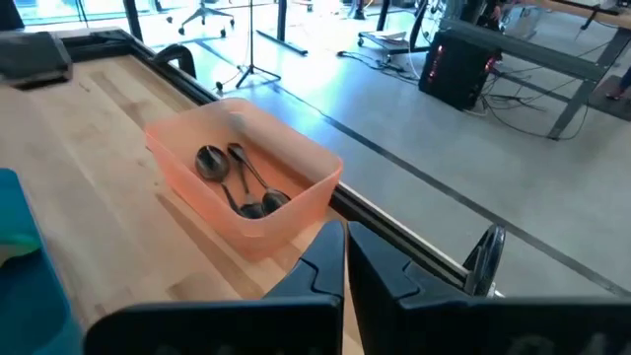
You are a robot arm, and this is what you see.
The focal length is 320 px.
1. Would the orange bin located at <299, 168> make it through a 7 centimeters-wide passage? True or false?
False
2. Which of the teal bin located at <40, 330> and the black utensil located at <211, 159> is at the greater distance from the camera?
The black utensil
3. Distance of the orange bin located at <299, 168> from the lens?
38.2 centimeters
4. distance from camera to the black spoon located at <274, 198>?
34.6 centimeters
